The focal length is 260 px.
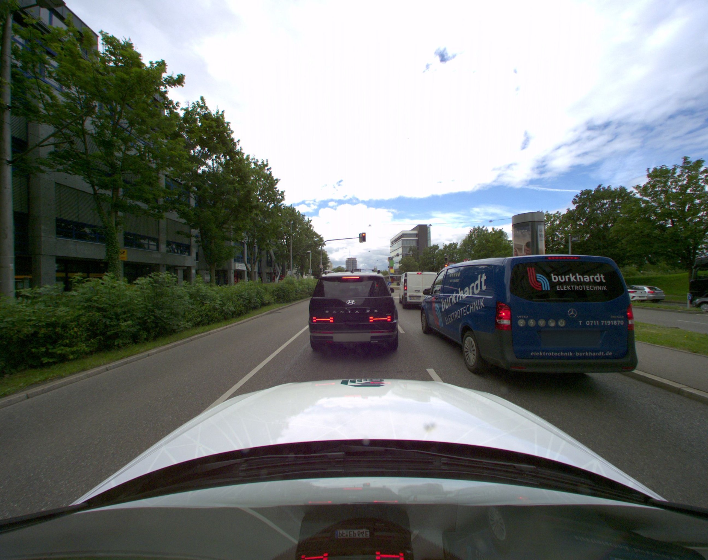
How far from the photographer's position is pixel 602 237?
32.0 m

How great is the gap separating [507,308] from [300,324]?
7.31 metres

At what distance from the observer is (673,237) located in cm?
2286

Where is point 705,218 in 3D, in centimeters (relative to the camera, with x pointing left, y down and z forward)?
(-2496, -428, 1909)

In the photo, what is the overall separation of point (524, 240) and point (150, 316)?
15608 mm

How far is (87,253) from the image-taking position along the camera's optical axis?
1494cm

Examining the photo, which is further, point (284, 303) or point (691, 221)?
point (691, 221)

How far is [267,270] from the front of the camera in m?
44.0

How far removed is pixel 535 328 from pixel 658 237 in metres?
30.8

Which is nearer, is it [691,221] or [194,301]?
[194,301]

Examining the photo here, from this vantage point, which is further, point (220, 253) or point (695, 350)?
point (220, 253)

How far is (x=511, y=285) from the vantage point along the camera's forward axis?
3.49m

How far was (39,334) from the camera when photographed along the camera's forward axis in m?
4.85

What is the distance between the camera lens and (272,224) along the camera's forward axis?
2664 cm

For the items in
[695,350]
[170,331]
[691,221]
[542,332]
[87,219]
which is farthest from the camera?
[691,221]

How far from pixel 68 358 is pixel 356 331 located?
18.5 ft

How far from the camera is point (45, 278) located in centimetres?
1298

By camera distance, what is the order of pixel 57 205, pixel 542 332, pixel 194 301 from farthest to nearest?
pixel 57 205 → pixel 194 301 → pixel 542 332

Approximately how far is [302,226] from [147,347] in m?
40.3

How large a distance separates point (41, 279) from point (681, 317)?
33528 millimetres

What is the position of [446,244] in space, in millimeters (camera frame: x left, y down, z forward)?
(-19510, -7558, 58885)

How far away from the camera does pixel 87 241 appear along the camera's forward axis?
1507cm

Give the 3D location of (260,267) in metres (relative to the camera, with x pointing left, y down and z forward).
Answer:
(13.42, -1.49, 35.97)
